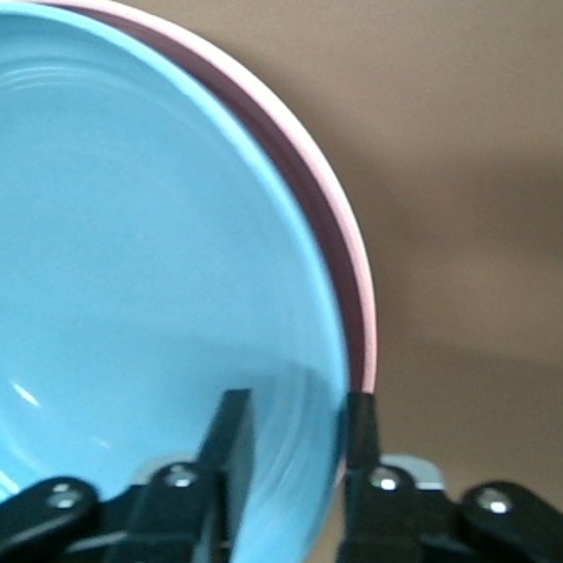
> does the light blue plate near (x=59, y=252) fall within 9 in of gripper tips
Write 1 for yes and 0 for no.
1
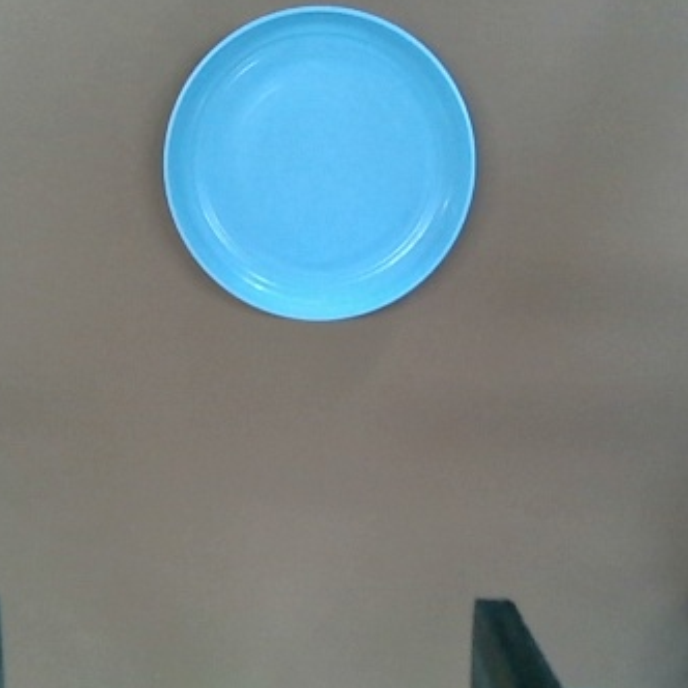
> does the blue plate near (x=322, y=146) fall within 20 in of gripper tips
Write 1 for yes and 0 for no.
1
